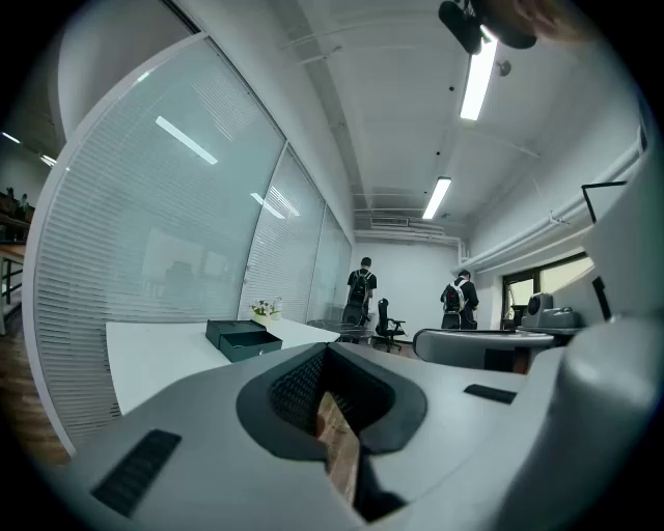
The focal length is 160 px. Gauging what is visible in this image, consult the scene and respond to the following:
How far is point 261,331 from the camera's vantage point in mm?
705

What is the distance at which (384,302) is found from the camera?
3.501 meters

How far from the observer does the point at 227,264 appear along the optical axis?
34.64 inches

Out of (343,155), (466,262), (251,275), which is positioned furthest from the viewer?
(466,262)

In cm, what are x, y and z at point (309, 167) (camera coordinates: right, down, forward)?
(-26.5, -116.8, 166.3)

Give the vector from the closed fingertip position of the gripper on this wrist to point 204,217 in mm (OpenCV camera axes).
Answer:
(-700, -319, 584)

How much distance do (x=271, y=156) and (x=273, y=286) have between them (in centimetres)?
112.0

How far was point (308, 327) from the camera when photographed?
1270mm

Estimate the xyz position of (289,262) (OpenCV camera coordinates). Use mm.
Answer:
(-428, -32, 1557)

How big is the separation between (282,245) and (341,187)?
2.092m

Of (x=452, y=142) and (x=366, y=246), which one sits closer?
(x=452, y=142)

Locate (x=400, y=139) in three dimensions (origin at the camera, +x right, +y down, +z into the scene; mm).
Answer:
(1112, -2051, 2000)

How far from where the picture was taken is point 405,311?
387.3cm

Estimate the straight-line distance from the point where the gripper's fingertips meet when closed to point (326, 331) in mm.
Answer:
1244

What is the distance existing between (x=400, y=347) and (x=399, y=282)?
171.8 cm

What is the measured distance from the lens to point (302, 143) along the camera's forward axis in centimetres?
144.5

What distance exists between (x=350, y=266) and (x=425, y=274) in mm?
2153

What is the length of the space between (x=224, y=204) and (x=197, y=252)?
12.84 inches

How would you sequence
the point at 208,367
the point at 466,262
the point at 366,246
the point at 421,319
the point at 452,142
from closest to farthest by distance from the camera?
the point at 208,367 < the point at 452,142 < the point at 466,262 < the point at 421,319 < the point at 366,246

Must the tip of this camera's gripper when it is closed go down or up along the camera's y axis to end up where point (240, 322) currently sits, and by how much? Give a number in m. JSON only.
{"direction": "down", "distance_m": 0.241}

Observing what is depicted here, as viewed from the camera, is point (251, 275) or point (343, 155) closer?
point (251, 275)

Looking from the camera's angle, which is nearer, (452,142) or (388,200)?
(452,142)

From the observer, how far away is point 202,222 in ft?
2.256

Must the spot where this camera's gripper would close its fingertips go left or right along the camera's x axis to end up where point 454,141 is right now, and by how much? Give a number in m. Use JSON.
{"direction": "right", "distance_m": 1.878}

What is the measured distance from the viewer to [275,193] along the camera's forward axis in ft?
4.005

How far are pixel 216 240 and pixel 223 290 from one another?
318 mm

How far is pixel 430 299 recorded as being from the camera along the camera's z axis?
3.798 metres
